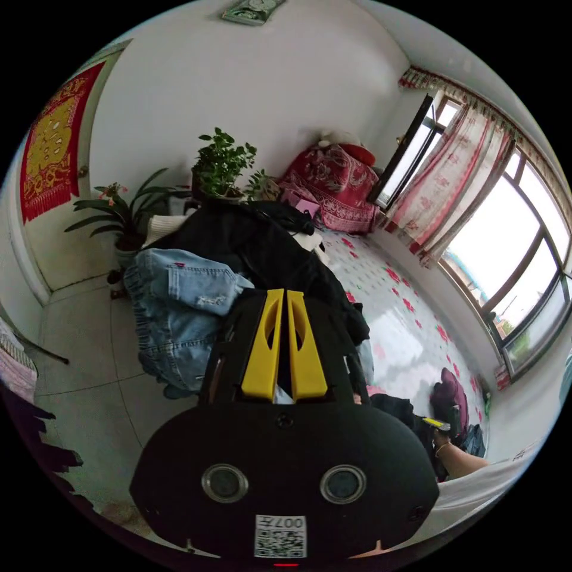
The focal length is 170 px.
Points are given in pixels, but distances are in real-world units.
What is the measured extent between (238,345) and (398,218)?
2186 millimetres

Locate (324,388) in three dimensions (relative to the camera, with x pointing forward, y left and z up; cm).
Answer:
(6.1, -1.4, -4.0)

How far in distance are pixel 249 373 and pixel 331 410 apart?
1.44 inches

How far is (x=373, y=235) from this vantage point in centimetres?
189.2

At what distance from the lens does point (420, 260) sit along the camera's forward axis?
1523 millimetres

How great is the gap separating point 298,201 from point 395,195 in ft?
4.523

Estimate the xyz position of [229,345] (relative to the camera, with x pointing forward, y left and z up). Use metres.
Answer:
(0.076, 0.029, -0.026)

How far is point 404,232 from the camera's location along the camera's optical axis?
5.235 ft

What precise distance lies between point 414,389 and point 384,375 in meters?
0.245

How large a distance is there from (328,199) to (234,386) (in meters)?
1.539

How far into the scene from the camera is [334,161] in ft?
3.712

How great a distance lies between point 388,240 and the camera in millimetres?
1767

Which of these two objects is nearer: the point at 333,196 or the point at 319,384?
the point at 319,384

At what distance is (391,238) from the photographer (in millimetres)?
1731

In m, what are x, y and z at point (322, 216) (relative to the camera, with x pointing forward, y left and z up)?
(1.379, -0.293, 0.657)

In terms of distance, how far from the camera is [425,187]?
1260 mm

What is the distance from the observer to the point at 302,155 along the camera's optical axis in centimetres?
119.6

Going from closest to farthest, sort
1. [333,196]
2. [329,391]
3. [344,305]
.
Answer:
[329,391] → [344,305] → [333,196]

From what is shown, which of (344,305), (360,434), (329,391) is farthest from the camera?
(344,305)

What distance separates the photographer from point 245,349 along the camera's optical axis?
0.075m

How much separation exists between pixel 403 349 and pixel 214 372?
3.486ft

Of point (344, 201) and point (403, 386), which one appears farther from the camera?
point (344, 201)
